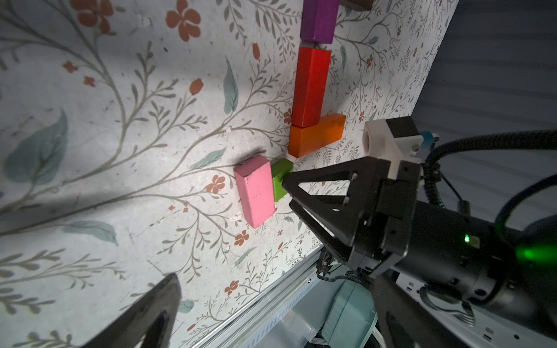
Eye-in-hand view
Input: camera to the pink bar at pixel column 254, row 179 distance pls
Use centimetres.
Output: 15.5 cm
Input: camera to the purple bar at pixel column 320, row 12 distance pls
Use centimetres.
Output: 14.2 cm
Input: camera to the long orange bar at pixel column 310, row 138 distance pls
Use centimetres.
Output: 19.4 cm
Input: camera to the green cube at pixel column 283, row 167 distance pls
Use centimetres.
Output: 18.5 cm
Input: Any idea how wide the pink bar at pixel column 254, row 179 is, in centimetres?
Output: 2.9 cm
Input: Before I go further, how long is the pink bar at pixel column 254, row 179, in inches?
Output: 2.3 in
